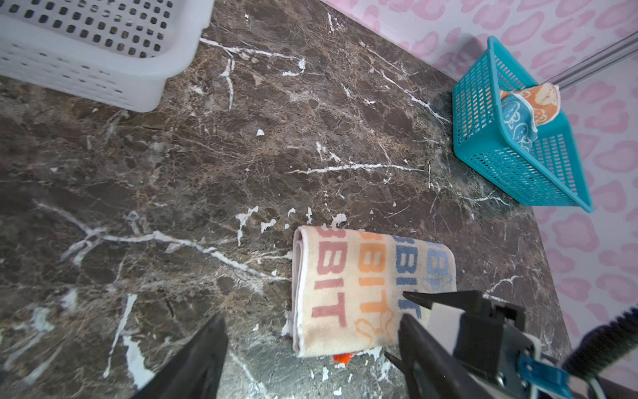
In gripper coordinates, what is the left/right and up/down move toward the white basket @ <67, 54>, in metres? It's 0.131 metres to the left and 0.099 metres up.
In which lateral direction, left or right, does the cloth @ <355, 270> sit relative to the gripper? Looks like right.
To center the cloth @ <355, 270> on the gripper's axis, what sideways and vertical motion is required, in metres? The sideways and vertical offset from the gripper's axis to the cloth @ <355, 270> is 0.059 metres to the right and 0.112 metres down.
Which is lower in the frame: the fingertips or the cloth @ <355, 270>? The fingertips are lower in the frame.
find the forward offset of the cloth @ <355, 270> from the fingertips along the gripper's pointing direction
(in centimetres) About 14.9 centimetres along the axis.
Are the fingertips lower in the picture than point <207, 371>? No.
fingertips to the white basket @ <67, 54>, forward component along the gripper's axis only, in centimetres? Roughly 8.2 centimetres ahead of the tips.
